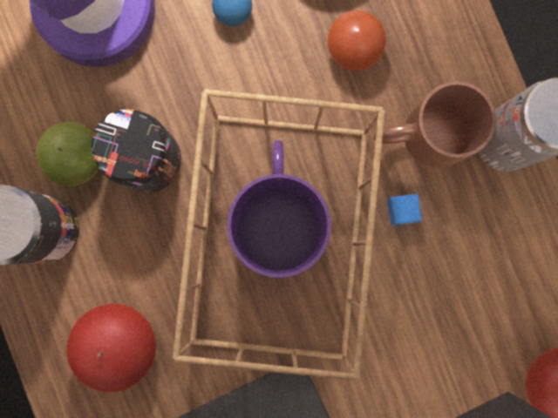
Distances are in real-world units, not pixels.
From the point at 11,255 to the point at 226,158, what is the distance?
0.23m

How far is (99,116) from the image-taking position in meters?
0.70

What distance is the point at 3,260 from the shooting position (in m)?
0.58

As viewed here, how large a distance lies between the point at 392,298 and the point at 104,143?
31.2cm

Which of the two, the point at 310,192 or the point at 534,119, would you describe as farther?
the point at 310,192

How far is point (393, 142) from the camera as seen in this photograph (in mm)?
682

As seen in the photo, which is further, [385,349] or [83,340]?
[385,349]

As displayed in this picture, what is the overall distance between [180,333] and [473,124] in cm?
34.4

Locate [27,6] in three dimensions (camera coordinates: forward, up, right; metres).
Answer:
(0.712, 0.205, -0.254)

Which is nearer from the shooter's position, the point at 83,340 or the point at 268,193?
the point at 83,340

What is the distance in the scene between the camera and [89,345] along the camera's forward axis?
61.9 centimetres

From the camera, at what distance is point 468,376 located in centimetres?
69.0

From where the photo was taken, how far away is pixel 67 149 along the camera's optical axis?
25.47 inches

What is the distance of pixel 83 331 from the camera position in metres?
0.62

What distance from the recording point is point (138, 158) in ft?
1.98

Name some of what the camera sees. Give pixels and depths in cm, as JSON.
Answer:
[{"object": "jar", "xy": [136, 151], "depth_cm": 60.4}, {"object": "cube", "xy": [404, 209], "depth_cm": 67.3}]

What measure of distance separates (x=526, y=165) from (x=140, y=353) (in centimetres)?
39.0

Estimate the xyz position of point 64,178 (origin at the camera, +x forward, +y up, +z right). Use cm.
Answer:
(65.5, 2.9, -20.0)
